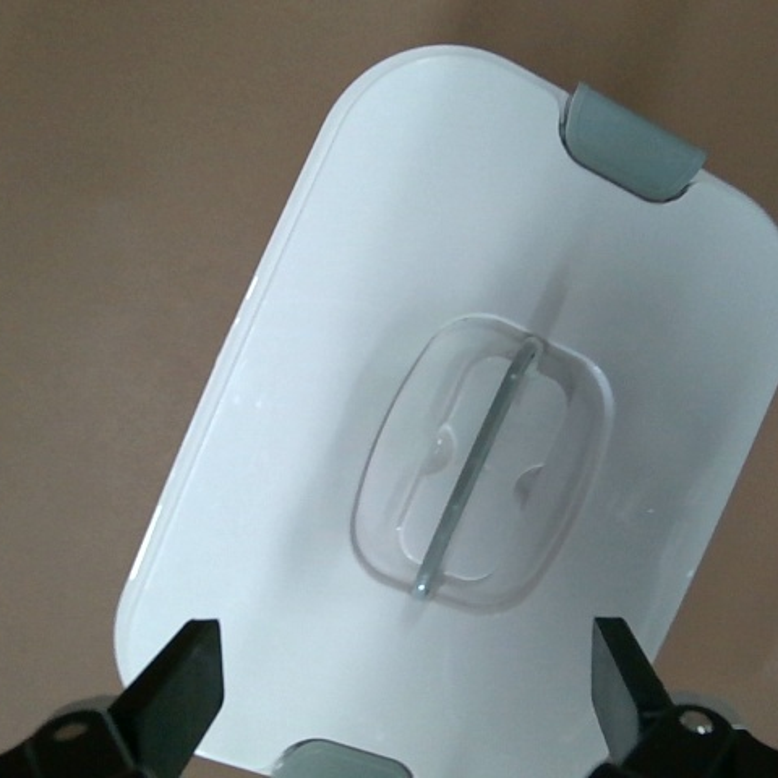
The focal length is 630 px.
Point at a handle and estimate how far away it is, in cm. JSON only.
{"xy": [475, 465], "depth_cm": 28.0}
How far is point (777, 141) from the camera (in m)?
0.442
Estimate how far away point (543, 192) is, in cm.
26.0
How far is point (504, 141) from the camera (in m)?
0.251
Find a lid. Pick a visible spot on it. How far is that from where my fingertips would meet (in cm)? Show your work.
Where the fingertips would meet: at (408, 633), depth ~ 16.4 cm
Lid: at (329, 371), depth ~ 25.9 cm
Ahead = object depth - fingertip depth = 25.9 - 16.4 = 9.5 cm
Right of the fingertips ~ -3.8 cm
Down from the fingertips ~ -7.2 cm
Total distance = sqrt(ahead**2 + right**2 + down**2) = sqrt(9.5**2 + (-3.8)**2 + (-7.2)**2) = 12.5 cm
